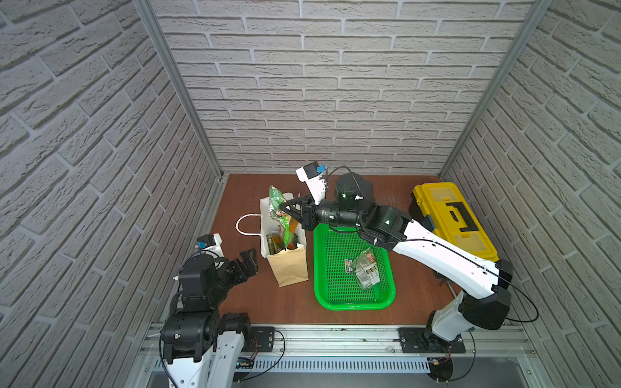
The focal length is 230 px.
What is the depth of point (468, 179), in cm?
106.4
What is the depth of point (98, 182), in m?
0.573
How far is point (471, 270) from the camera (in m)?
0.424
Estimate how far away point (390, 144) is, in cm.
112.7
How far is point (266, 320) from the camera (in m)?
0.796
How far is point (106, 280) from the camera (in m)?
0.603
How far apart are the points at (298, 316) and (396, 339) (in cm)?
32.9
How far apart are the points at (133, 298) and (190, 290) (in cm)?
41.4
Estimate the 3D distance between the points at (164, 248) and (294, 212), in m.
0.572
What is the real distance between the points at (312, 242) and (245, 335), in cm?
35.4
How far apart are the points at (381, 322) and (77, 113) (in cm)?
100.3
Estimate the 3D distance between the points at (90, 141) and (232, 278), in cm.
46.4
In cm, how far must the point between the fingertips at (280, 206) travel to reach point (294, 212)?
3.7
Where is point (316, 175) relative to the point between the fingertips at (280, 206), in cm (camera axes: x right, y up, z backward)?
8.8, 7.1, 7.2
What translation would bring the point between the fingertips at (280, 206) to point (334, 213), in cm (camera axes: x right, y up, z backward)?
13.0, -1.2, 6.0
